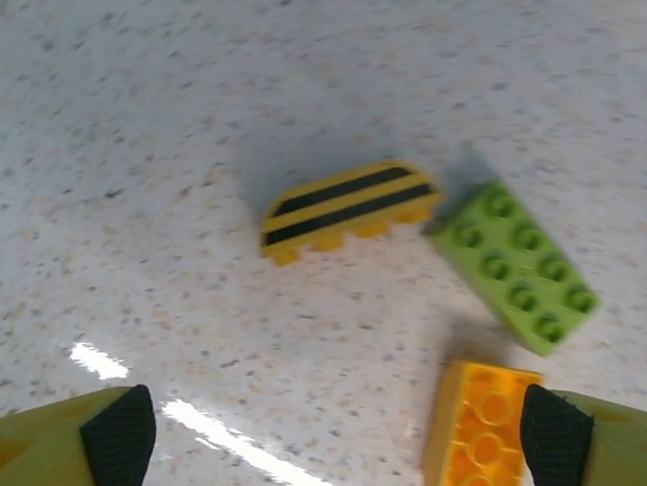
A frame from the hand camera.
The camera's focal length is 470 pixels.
Say the depth of the lime green brick at pixel column 518, row 266.
1: 9 cm
2: 5 cm
3: 17 cm
Answer: 3
How far would I have to move to get from the spot at column 114, row 349 to the spot at column 469, row 230 in a straight line?
1: 14 cm
2: 28 cm
3: 57 cm
Answer: 1
Estimate the camera's range to the orange brick at pixel column 482, row 440.
1: 8 cm
2: 17 cm
Answer: 2
Is the spot at column 469, row 230 less than 35 cm out from the lens?
1: No
2: Yes
Answer: 2
